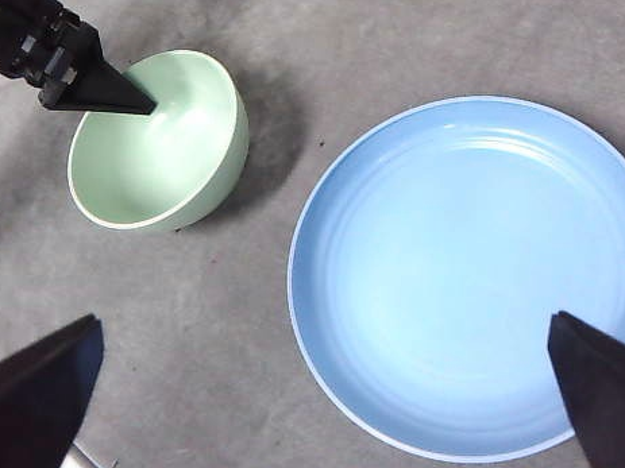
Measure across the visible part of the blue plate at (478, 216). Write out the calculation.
Physical size ≈ 19.8 cm
Opposite edges: (346, 414), (601, 137)
Apparent size = sqrt((601 - 346)^2 + (414 - 137)^2) = 377 px
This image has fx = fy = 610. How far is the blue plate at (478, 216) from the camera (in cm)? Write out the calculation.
Depth = focal length * physical size / apparent size = 610 * 19.8 / 377 = 32.0 cm
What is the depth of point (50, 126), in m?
0.542
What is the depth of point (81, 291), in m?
0.453
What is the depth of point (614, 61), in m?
0.364
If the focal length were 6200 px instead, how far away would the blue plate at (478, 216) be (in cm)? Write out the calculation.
Depth = focal length * physical size / apparent size = 6200 * 19.8 / 377 = 325.6 cm
